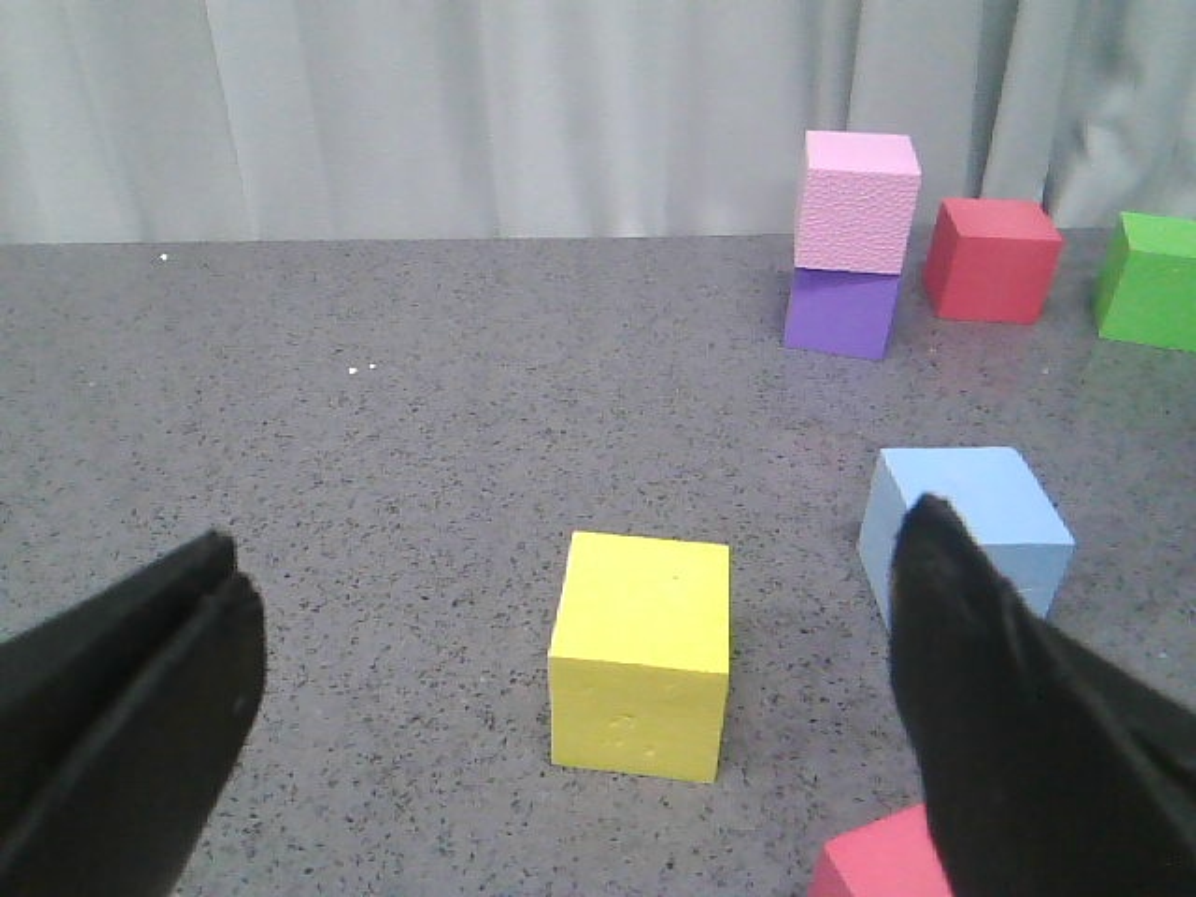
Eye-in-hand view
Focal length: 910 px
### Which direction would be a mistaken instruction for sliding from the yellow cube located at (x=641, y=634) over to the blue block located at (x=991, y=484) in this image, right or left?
left

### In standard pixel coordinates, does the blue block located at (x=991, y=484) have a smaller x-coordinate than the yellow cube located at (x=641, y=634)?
no

